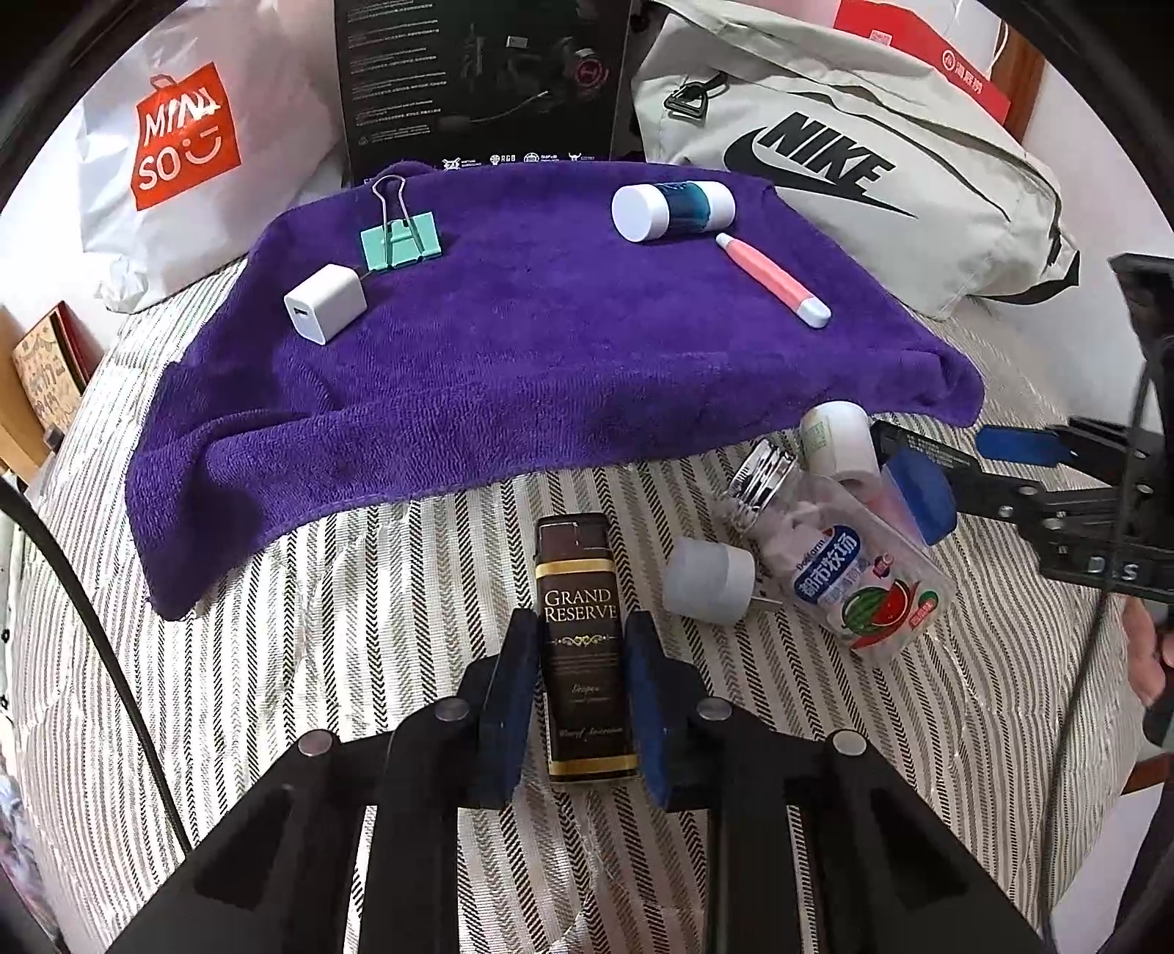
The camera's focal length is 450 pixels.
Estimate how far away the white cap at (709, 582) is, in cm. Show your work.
Real size ≈ 2.2 cm
Opposite edges: (700, 620), (719, 543)
Size in the image = sqrt((719 - 700)^2 + (620 - 543)^2) = 79 px
Distance = focal length * real size / size in the image = 450 * 2.2 / 79 = 12.5 cm
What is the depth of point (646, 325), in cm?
18.9
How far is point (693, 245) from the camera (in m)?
0.23
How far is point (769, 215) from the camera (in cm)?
23.5
